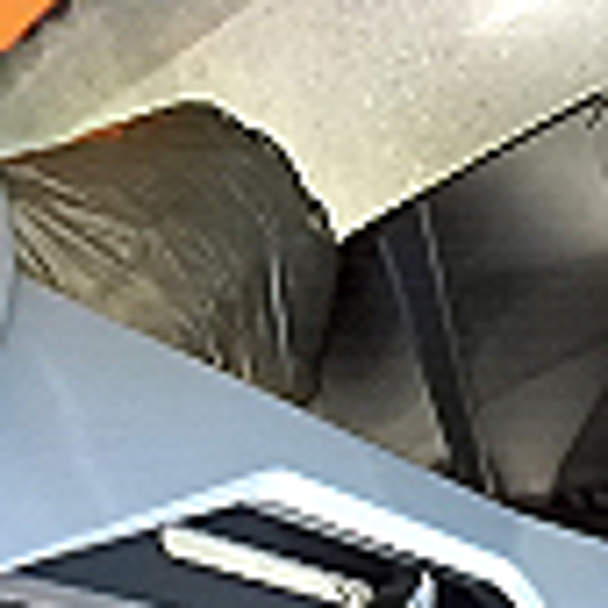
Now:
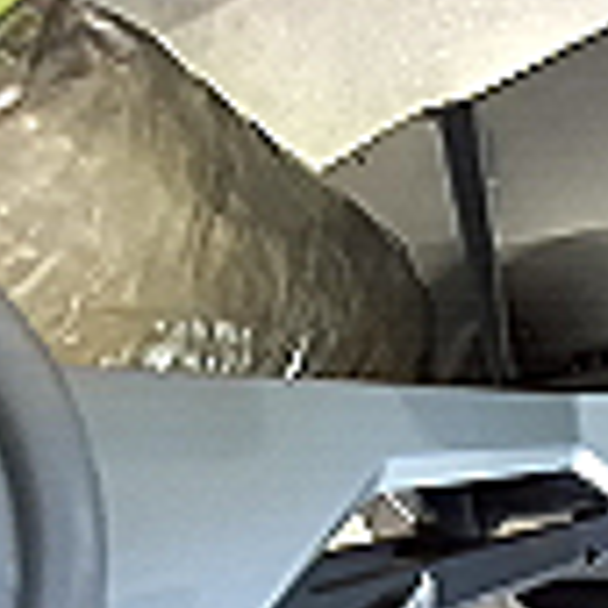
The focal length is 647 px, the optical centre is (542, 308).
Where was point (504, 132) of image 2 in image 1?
[457, 238]
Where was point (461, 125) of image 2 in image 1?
[410, 236]
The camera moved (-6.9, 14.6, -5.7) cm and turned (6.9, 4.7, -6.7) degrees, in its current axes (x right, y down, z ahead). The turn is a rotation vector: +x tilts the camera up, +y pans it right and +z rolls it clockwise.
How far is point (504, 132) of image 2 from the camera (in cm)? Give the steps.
In image 1: (457, 238)
Lens distortion: small
With the camera's turn undone = (457, 238) rotated by (-6.9, -4.7, 6.7) degrees = (407, 303)
Shift in y = 303 - 132 = 171 px
Pixels from centre = 303 - 308 = -5 px
Depth = (focal length * move down - pixels from centre * move ahead) / shift = (647 * 14.6 - (-5) * (-5.7)) / 171 = (9446.2 - 28.5) / 171 = 9417.7 / 171 = 55.1 cm
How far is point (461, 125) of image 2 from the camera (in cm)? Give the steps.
In image 1: (410, 236)
Lens distortion: small
With the camera's turn undone = (410, 236) rotated by (-6.9, -4.7, 6.7) degrees = (360, 295)
Shift in y = 295 - 125 = 170 px
Pixels from centre = 295 - 308 = -13 px
Depth = (focal length * move down - pixels from centre * move ahead) / shift = (647 * 14.6 - (-13) * (-5.7)) / 170 = (9446.2 - 74.1) / 170 = 9372.1 / 170 = 55.1 cm
